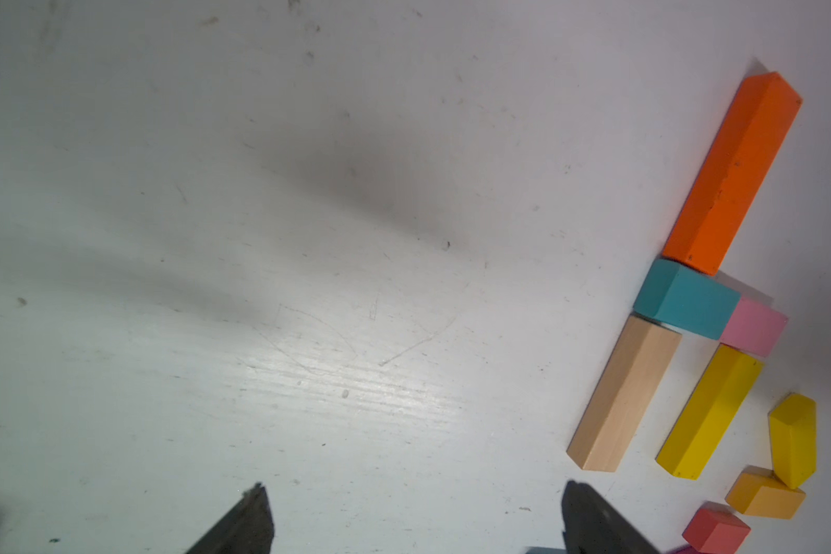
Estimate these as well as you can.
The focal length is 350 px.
[INFO] the long orange block at pixel (760, 116) approach depth from the fingertips (mm): 125
[INFO] TCP approach offset of the matte yellow block at pixel (729, 376) (mm): 123
[INFO] the short teal block at pixel (681, 298) gripper-relative location (mm; use signs: + is left and up and forward): [-138, 6, 107]
[INFO] the long orange block at pixel (760, 116) alignment move from the tool axis (mm; positive means left and up): [-161, 88]
[INFO] the pink block at pixel (754, 328) side-to-side offset from the gripper axis (mm; count left as positive): -208
[INFO] gripper lateral delta to the matte yellow block at pixel (729, 376) (mm; count left as positive): -200
[INFO] approach-axis distance from the jaw tips to the pink block at pixel (754, 328) (mm): 128
